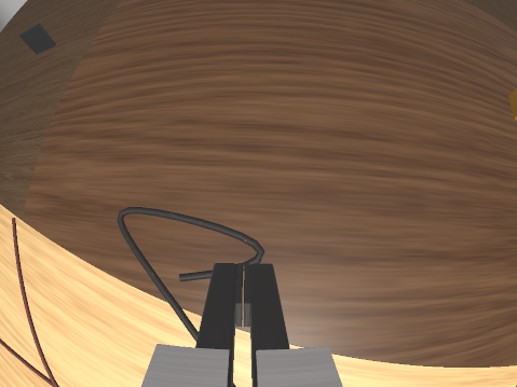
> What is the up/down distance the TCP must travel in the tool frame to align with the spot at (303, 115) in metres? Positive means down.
-0.080
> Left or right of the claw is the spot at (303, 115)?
right
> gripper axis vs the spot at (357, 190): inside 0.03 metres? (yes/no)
no
